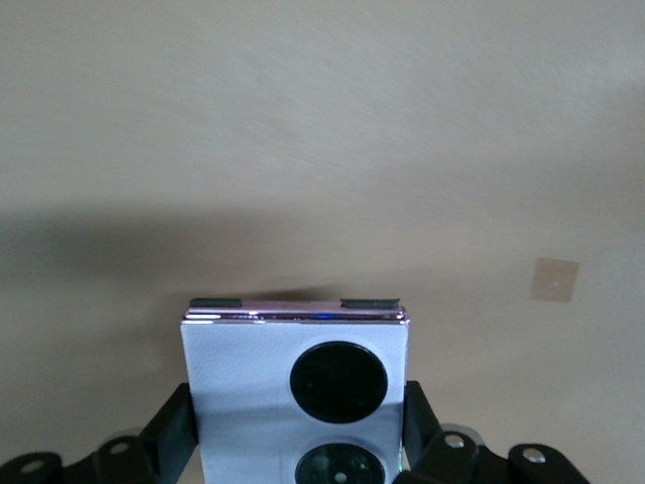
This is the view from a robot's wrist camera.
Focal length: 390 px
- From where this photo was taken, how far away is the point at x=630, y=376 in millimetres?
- 256 mm or so.
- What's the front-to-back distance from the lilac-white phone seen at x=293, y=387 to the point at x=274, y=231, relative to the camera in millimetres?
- The point at x=274, y=231 is farther by 47 mm.
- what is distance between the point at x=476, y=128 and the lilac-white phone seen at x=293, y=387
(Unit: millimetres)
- It's about 153 mm.
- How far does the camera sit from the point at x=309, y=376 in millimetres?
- Roughly 131 mm.
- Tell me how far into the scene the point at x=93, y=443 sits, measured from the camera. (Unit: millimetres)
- It's 172 mm away.
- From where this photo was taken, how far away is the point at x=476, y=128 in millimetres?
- I'd say 197 mm.
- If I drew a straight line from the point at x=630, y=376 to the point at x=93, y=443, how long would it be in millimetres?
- Best guess: 316 mm.
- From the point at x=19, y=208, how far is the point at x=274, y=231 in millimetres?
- Best guess: 100 mm.
